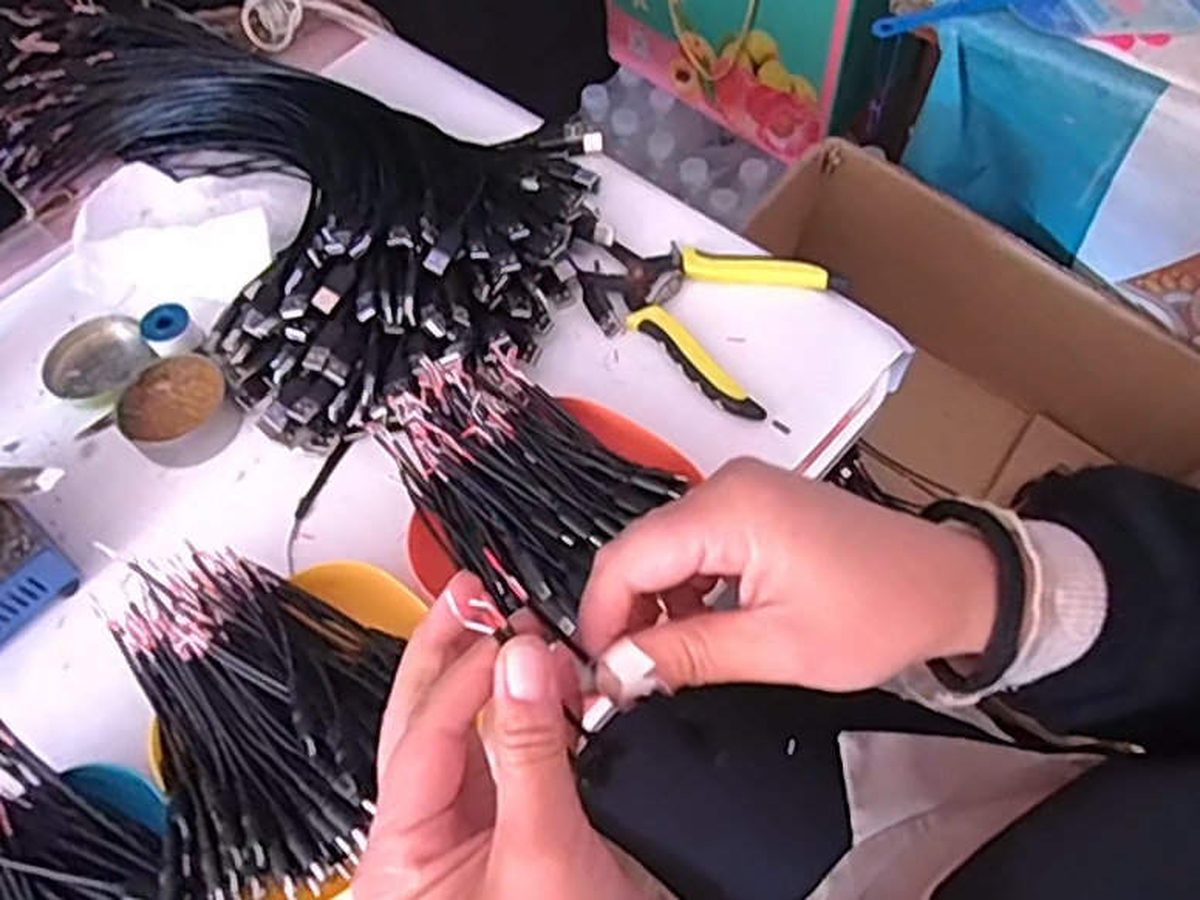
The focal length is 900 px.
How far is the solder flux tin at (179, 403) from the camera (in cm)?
53.4
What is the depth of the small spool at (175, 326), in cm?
56.1
